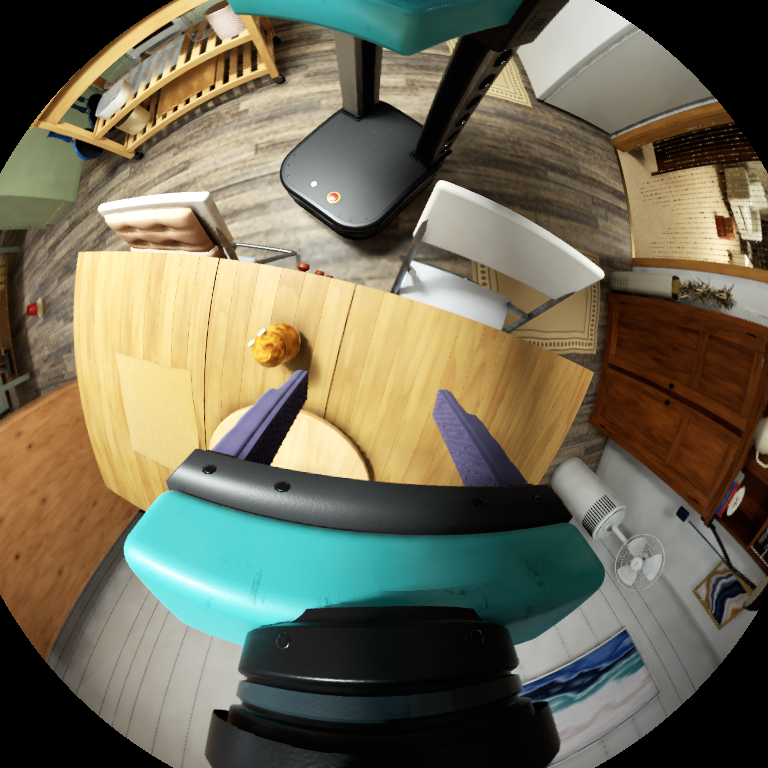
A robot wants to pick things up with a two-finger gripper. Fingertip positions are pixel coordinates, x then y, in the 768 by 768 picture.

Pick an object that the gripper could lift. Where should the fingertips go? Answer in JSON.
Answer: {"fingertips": [[260, 323], [284, 368]]}

